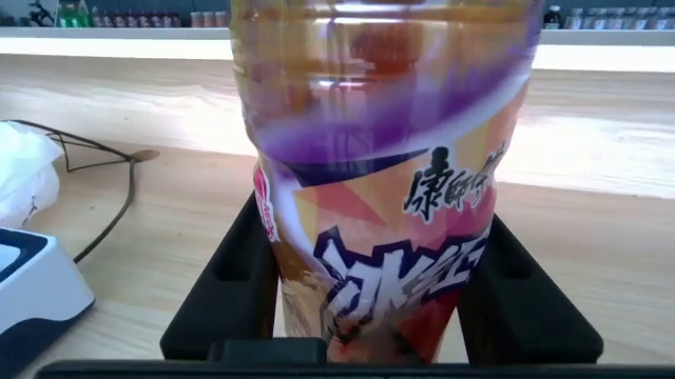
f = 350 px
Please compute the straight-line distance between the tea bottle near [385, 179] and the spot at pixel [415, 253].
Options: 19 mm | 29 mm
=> 19 mm
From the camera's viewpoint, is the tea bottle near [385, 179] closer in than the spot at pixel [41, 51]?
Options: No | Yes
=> Yes
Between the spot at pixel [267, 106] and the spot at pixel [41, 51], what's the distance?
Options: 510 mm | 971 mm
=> 510 mm
